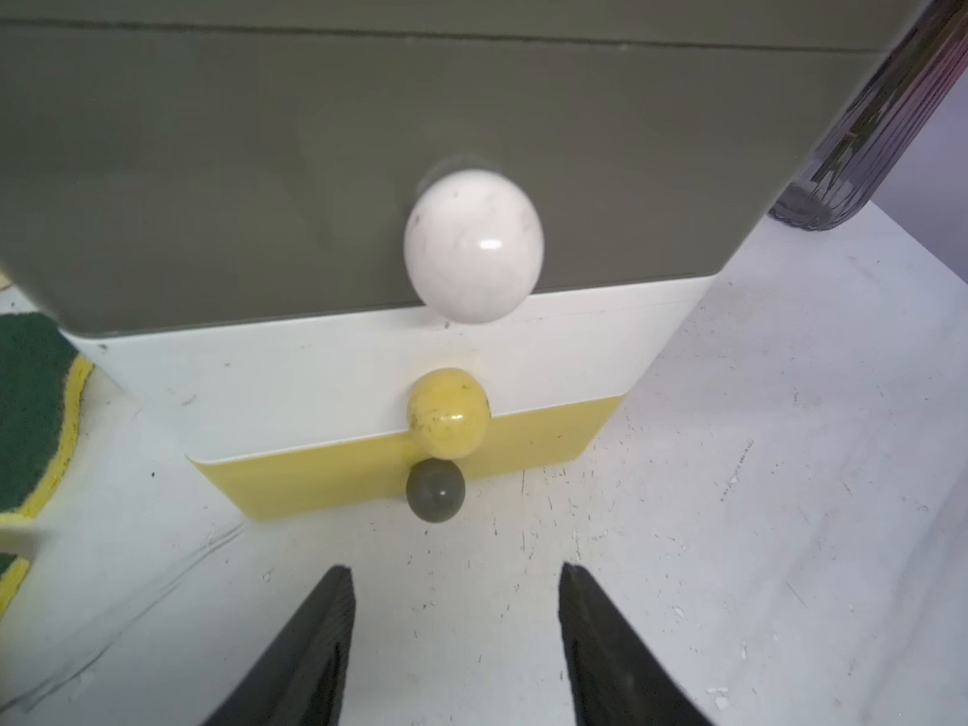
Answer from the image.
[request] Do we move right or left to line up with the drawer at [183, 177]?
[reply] left
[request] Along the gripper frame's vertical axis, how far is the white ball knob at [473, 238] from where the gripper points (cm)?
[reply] 7 cm up
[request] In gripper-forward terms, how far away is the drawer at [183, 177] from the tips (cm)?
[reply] about 2 cm
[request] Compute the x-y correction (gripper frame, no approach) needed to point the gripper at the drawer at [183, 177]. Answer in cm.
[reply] 5 cm left, 8 cm up
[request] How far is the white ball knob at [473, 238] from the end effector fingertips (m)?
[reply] about 0.07 m
